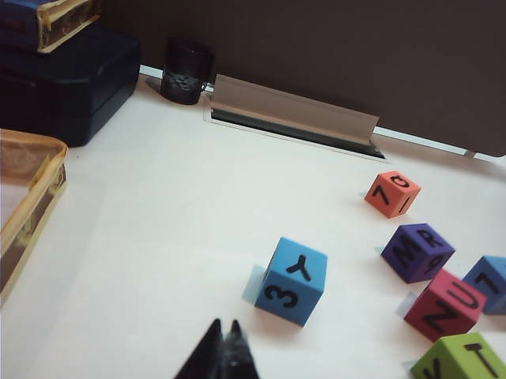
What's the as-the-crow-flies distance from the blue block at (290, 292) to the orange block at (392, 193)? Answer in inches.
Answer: Close to 11.6 in.
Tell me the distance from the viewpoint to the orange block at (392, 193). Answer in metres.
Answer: Roughly 0.541 m from the viewpoint.
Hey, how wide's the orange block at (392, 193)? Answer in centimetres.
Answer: The orange block at (392, 193): about 6.8 cm.
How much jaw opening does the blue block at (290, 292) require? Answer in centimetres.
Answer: It's about 5.2 cm across.
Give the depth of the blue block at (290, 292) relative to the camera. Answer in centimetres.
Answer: Depth: 31.9 cm.
